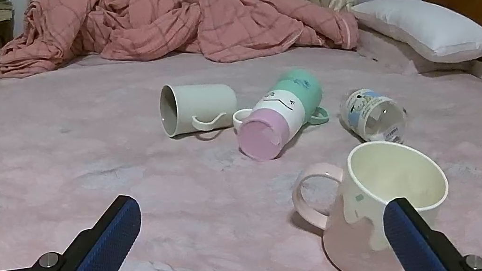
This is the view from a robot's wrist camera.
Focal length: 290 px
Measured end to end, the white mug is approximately 13.2 centimetres.
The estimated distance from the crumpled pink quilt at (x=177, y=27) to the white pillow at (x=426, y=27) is 91.6 centimetres.
